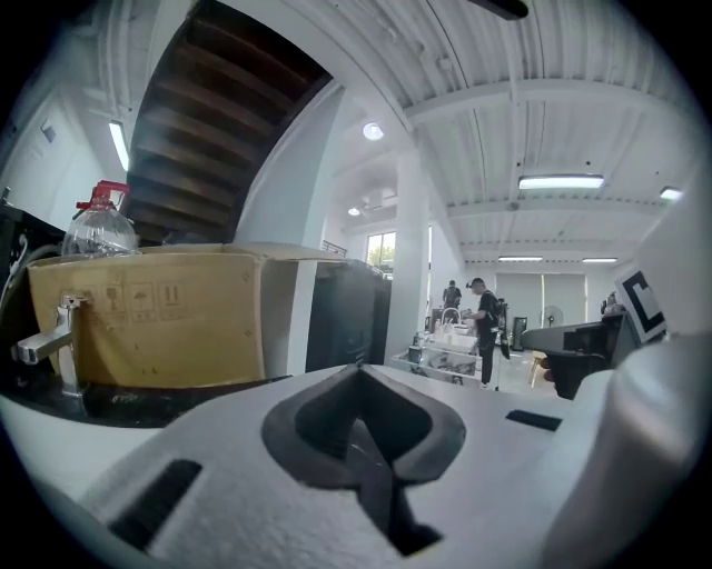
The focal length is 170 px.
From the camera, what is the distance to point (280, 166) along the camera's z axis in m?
1.183

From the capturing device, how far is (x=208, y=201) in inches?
52.64

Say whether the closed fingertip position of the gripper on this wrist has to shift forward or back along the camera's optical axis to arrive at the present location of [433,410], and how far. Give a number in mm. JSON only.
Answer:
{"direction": "back", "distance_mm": 60}

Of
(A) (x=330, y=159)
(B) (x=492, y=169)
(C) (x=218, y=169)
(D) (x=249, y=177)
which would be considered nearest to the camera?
(A) (x=330, y=159)

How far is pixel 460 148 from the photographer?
1452 mm

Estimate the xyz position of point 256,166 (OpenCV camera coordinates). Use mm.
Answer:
(-965, -1134, 1304)

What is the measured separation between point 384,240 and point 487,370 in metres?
3.122

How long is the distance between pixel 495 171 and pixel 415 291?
2.099 meters

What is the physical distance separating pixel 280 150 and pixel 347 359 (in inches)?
78.16

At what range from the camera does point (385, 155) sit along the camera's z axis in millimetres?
2191

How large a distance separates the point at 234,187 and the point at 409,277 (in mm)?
1912

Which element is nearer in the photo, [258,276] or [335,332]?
[258,276]

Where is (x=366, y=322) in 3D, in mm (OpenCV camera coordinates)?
(75, 281, 1137)

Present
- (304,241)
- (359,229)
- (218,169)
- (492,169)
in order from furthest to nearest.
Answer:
(359,229) > (492,169) > (218,169) > (304,241)

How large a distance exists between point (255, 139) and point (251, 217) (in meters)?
0.744

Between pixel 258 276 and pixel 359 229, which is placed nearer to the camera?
pixel 258 276

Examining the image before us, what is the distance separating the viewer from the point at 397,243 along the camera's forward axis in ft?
4.479

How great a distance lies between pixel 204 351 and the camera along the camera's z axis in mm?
251

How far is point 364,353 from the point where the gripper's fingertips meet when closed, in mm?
1071

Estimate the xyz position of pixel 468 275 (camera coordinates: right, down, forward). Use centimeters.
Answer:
(314.0, -19.9, 414.9)

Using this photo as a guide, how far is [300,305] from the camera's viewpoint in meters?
0.687

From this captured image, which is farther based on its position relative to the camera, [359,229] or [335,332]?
[359,229]

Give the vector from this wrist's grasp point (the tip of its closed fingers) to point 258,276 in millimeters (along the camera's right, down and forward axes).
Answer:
(-207, -66, 208)

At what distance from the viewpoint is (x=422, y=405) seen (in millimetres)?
54

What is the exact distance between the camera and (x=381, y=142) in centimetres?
213.8

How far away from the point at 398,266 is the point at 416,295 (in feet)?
0.919

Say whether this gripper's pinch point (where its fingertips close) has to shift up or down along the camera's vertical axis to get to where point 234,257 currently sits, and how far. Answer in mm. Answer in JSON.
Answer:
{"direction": "up", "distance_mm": 100}
